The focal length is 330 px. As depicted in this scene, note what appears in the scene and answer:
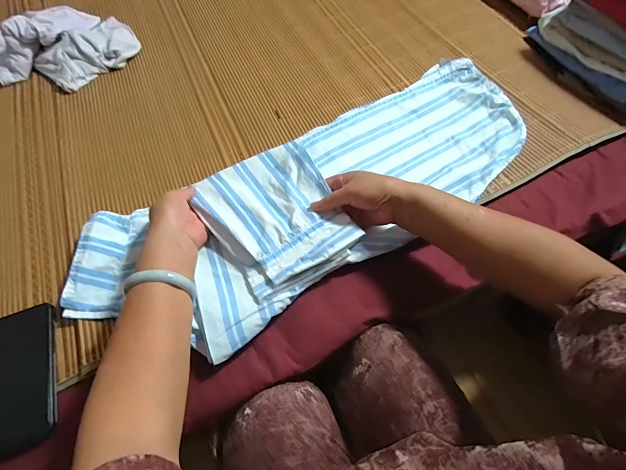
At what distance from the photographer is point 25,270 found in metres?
0.459

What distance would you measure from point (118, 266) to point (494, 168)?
57.9 cm

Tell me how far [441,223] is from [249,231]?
0.804 feet

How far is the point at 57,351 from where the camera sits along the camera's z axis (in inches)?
16.11

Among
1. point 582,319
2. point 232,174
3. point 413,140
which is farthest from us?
point 413,140

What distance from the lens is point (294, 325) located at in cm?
43.3

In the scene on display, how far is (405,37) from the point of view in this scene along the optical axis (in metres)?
0.714

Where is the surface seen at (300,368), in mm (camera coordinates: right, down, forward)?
(-17, 169, 420)

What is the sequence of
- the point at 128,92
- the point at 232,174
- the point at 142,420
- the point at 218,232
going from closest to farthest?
1. the point at 142,420
2. the point at 218,232
3. the point at 232,174
4. the point at 128,92

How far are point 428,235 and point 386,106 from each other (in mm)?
301

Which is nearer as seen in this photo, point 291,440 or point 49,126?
point 291,440

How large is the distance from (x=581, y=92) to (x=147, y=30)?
2.964 feet

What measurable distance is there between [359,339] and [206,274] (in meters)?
0.227

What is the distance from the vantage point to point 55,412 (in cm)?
37.7

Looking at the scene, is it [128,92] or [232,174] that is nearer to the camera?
[232,174]

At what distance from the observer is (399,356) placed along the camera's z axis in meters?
0.436

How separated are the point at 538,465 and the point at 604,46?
69.1 cm

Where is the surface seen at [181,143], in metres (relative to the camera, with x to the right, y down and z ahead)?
(-0.236, -0.164, 0.575)

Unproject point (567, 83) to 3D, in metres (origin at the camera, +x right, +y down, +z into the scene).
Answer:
(0.484, -0.290, 0.623)

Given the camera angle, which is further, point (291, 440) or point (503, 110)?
point (503, 110)

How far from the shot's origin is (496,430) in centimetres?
77.7

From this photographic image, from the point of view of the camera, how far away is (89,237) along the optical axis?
17.45 inches

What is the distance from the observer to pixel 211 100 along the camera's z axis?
24.42 inches
